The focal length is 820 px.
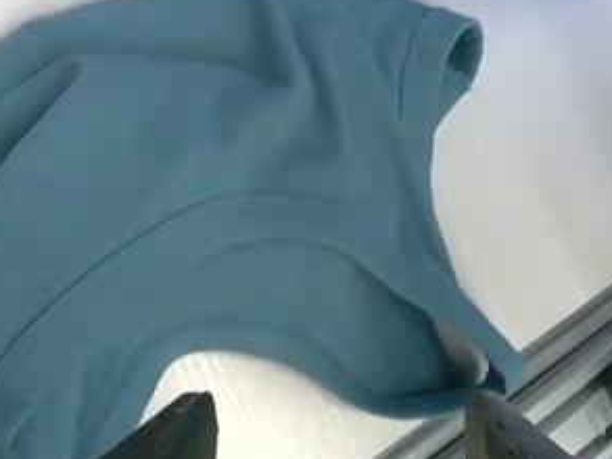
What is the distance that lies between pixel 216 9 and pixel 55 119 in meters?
0.10

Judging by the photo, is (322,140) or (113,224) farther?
(322,140)

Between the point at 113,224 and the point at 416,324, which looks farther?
the point at 416,324

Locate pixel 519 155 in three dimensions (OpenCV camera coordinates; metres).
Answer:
(0.119, -0.041, 0.458)

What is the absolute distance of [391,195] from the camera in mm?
380

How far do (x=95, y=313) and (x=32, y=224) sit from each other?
38 millimetres

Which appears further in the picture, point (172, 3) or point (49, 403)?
point (172, 3)

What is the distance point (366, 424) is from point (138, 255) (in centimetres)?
15.6

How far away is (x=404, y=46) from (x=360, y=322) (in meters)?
0.13

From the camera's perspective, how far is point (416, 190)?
39.0 cm

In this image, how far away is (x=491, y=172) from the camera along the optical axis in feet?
1.47

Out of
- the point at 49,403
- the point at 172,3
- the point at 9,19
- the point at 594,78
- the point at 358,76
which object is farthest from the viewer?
the point at 594,78

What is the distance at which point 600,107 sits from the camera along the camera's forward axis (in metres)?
0.49

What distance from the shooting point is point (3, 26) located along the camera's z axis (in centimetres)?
31.7

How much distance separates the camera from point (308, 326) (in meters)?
0.37

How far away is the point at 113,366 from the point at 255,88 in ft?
0.41

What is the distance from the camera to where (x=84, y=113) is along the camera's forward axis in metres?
0.29

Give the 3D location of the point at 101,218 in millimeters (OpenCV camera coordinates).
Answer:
(-71, -4, 288)

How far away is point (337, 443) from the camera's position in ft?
1.25

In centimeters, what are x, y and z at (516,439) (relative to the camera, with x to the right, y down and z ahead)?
(3.0, 3.0, 11.2)

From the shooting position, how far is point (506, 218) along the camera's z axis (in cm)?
44.9

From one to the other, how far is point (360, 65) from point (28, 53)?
0.14 m

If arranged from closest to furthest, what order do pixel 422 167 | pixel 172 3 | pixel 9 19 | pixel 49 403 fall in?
pixel 49 403 → pixel 9 19 → pixel 172 3 → pixel 422 167
